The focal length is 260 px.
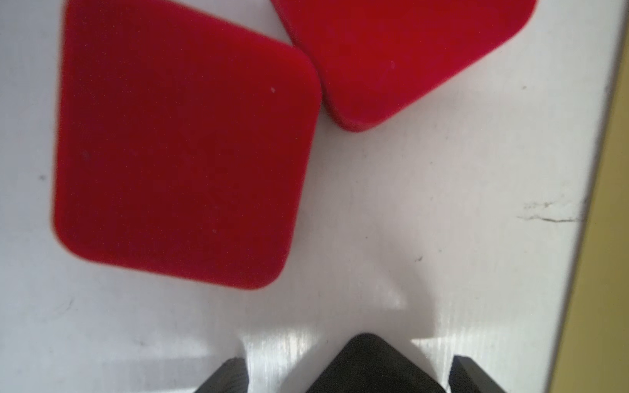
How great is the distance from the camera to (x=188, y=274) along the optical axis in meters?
0.07

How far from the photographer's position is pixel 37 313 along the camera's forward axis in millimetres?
90

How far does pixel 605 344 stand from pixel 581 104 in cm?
8.8

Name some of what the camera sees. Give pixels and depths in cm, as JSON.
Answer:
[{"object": "cropped red box", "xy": [405, 37], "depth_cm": 6.8}]

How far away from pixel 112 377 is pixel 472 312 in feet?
0.46

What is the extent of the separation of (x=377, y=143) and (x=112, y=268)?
0.321 feet

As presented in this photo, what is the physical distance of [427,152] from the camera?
0.09 metres

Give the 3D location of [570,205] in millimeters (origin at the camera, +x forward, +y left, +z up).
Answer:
(97, -104, -3)

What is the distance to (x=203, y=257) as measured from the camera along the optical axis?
0.07m

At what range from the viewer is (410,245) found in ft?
0.31

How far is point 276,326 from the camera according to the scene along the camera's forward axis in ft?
0.32

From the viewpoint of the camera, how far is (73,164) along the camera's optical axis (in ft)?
0.20

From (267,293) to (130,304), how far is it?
0.152 feet

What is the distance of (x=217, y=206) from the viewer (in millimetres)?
66

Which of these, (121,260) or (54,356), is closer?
(121,260)

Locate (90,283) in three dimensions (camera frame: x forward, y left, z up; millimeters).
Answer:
(90, 74, -27)

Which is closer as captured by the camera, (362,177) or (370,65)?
(370,65)
